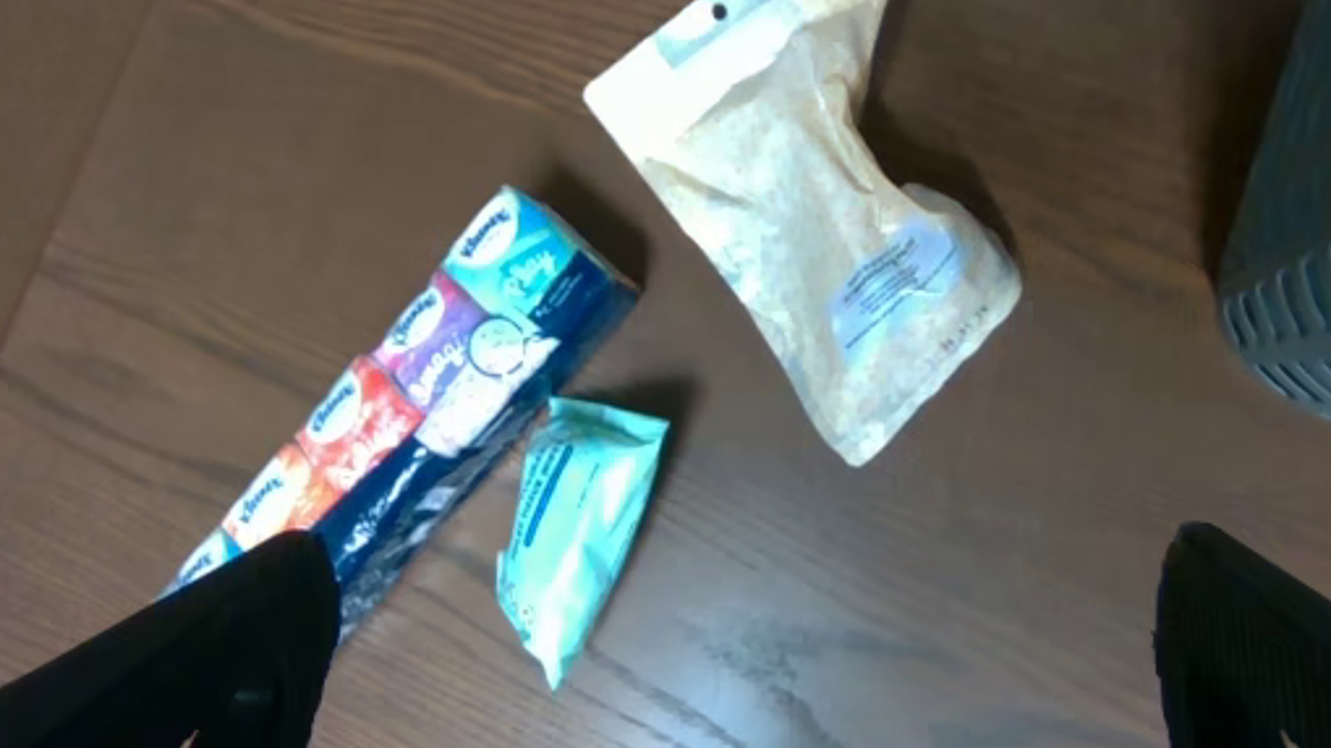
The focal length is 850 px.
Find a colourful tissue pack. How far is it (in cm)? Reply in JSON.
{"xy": [435, 398], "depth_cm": 38.4}
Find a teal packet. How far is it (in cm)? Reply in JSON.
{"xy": [592, 451], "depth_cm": 37.5}
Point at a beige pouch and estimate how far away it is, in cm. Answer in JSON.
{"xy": [872, 278], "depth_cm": 36.1}
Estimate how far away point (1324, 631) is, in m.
0.069
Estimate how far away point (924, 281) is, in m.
0.350
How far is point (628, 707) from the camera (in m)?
0.401
